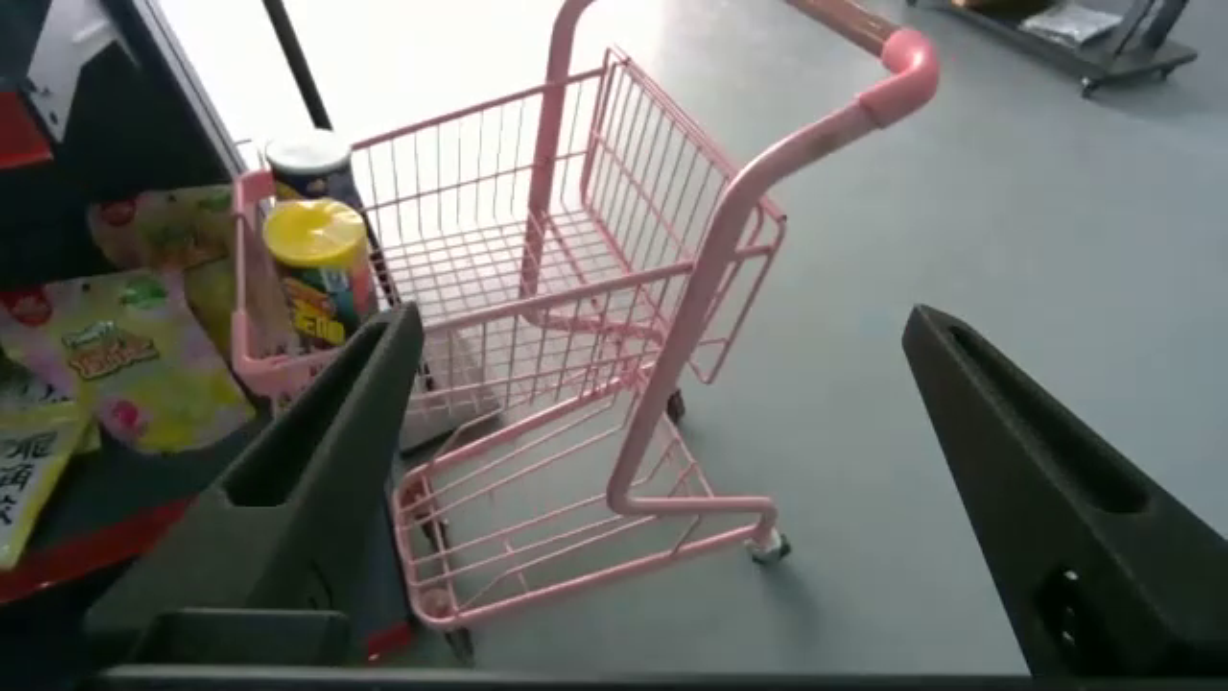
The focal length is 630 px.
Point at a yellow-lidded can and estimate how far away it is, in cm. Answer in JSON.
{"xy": [313, 227], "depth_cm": 45.2}
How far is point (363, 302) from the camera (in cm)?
49.2
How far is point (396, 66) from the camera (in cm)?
243.0
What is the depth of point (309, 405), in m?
0.093
